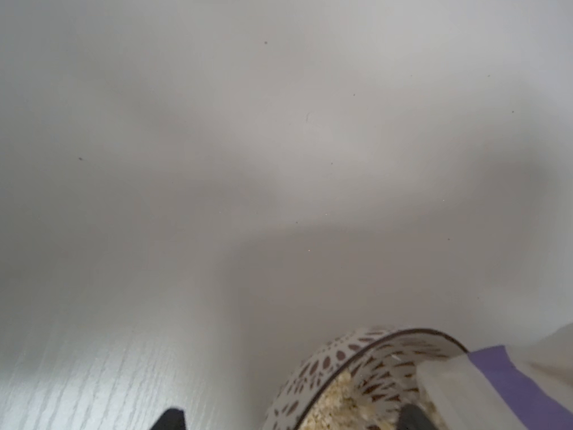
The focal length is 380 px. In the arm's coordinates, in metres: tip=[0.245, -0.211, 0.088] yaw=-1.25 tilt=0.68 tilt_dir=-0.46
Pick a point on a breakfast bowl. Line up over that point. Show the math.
Breakfast bowl: pixel (362, 398)
Where the gripper would land: (209, 327)
Error right in the image ≈ 0.054 m
Error up in the image ≈ -0.027 m
Image right, in the arm's axes = (cos(yaw), sin(yaw)) = (cos(-1.25), sin(-1.25)) = (0.315, -0.949)
Image up, in the arm's axes = (-sin(yaw), cos(yaw)) = (0.949, 0.315)
Move = error right × image right + error up × image up = 0.054 × (0.315, -0.949) + (-0.027) × (0.949, 0.315) = (-0.009, -0.060) m
Target = tip + move = (0.245, -0.211) + (-0.009, -0.060) = (0.236, -0.271) m
Distance to move = √((-0.009)² + (-0.060)²) = 0.061 m
Lined up before the move (within 0.02 m)? 0.061 ≥ 0.02, so no
